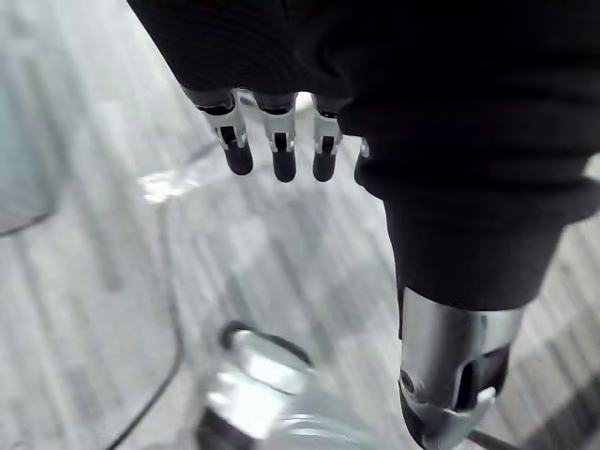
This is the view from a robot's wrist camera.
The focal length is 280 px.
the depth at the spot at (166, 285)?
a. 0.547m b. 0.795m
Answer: a
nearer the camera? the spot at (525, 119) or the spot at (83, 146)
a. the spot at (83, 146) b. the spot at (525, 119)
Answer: b
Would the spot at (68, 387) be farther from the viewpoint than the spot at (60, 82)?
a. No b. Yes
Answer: a
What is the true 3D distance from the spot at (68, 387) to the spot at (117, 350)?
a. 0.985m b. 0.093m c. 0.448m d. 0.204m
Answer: b
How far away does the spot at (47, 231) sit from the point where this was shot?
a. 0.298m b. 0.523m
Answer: b
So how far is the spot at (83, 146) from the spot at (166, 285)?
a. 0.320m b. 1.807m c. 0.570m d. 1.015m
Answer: a
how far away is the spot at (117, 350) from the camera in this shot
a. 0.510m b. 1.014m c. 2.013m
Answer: a
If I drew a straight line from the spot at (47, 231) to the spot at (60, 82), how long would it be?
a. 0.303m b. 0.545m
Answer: a
